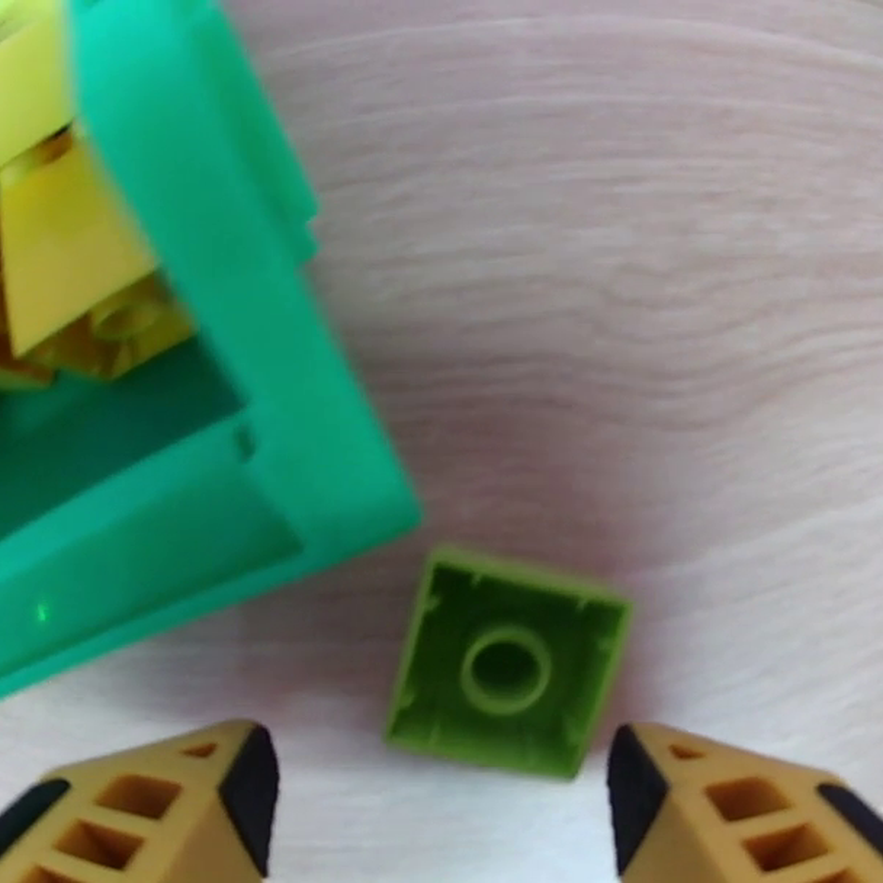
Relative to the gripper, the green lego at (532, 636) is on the right.
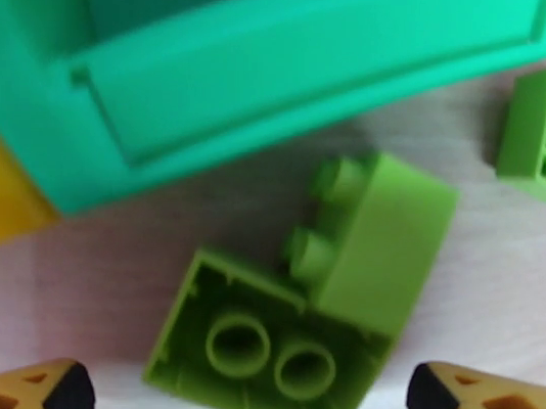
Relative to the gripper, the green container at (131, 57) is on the left.
